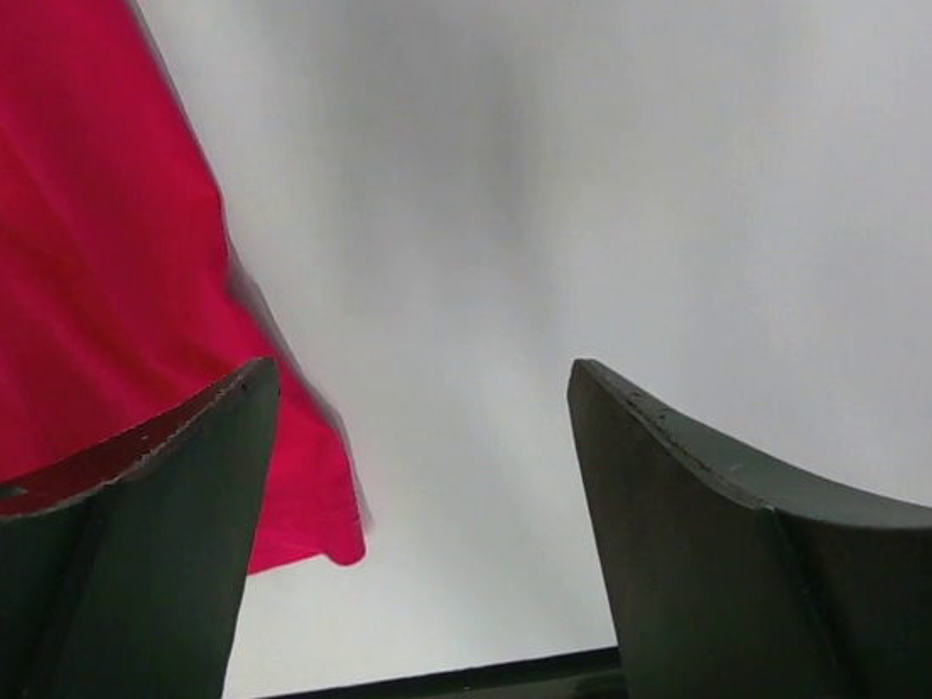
The cloth at pixel (58, 309) sits 14 cm from the gripper's fingertips.
